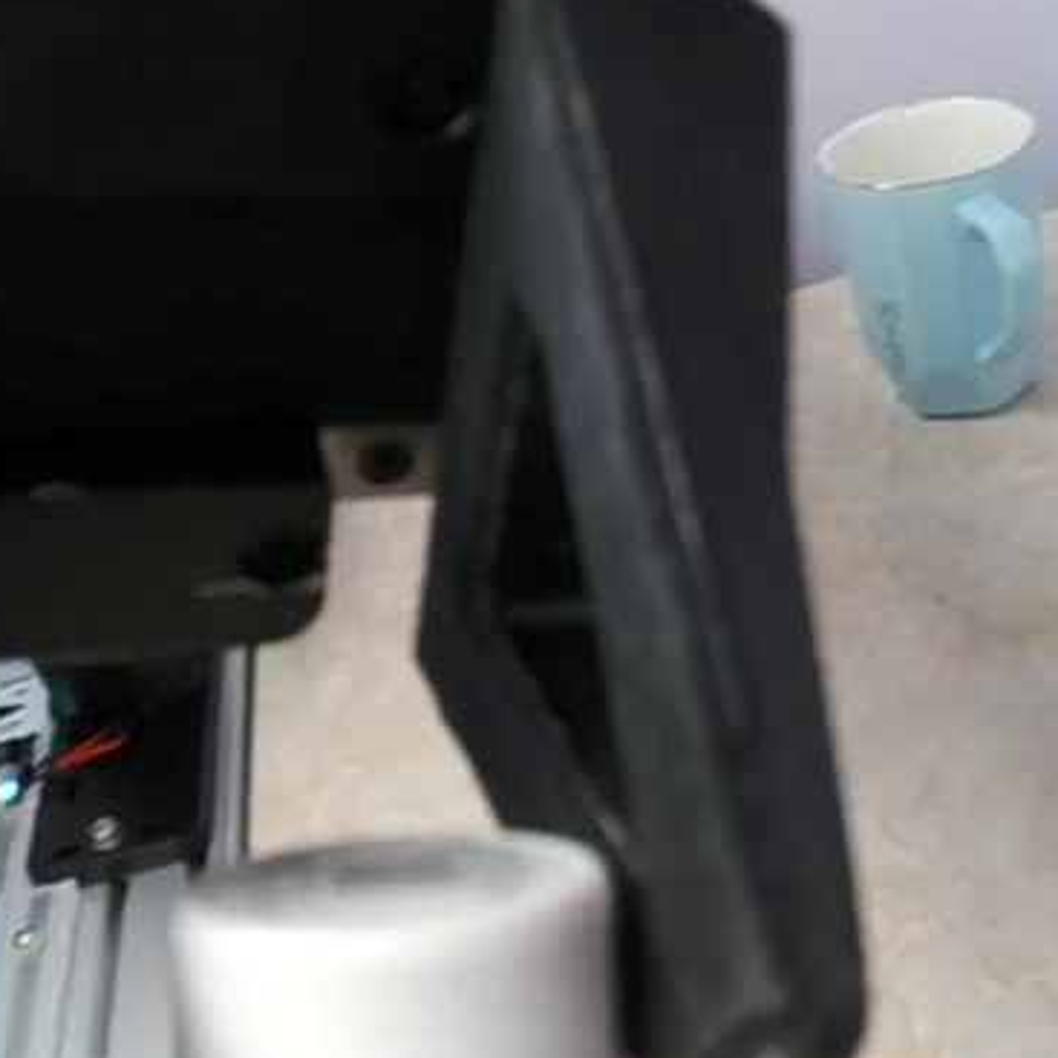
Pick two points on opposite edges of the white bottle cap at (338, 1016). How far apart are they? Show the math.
True span ~ 2.3 cm
Opposite edges: (181, 1026), (610, 1000)
Apparent span = sqrt((610 - 181)**2 + (1026 - 1000)**2) = 430 px
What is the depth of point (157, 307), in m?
0.121
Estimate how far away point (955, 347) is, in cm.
54.7
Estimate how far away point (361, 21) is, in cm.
10.4
